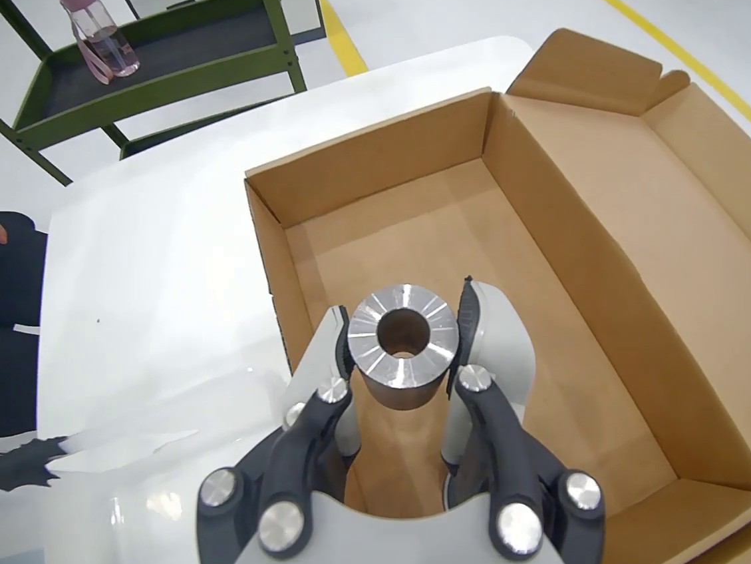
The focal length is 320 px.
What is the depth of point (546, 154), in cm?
22.1
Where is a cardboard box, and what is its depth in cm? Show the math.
Position in the image: (678, 287)
Opposite edges: (468, 94), (691, 559)
Size in pixels = √((691 − 468)² + (559 − 94)²) = 516 px
Actual size ≈ 32.2 cm
Depth = focal length × actual size / size in pixels = 320 × 32.2 / 516 = 20.0 cm
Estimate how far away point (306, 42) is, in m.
1.390
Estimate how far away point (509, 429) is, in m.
0.076
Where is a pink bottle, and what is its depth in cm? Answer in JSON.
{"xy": [114, 58], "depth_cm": 68.2}
